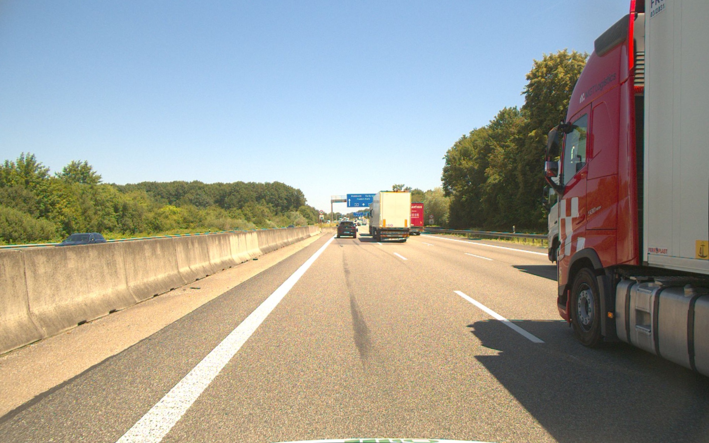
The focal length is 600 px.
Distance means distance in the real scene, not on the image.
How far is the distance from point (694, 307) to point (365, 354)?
11.3 feet

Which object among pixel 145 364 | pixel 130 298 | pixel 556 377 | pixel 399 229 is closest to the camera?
pixel 556 377

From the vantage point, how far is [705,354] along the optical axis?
5.19 meters

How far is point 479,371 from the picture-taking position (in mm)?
6209

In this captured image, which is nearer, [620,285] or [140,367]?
[140,367]

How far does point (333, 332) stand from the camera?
8413mm

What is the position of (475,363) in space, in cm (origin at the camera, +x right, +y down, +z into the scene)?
(125, 151, 651)

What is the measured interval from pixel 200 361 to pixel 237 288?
23.8ft

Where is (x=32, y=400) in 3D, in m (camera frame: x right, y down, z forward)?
(-2.81, 1.49, 5.12)

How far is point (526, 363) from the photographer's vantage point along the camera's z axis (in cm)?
652

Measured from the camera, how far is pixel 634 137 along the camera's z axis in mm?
6503

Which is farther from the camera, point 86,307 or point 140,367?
point 86,307

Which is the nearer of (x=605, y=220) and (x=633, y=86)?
(x=633, y=86)

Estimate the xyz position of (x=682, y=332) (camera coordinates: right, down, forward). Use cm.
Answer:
(301, 103, 558)

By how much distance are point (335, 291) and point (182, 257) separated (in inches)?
173

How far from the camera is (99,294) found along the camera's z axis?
10016 millimetres

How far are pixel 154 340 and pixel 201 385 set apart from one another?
2.34 m

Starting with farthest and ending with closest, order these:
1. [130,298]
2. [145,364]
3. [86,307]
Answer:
[130,298], [86,307], [145,364]

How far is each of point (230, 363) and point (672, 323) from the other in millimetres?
4517

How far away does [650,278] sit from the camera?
20.5ft

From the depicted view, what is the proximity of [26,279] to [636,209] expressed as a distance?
758 centimetres

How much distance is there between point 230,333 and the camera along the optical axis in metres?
8.19

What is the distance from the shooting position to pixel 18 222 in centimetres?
5933
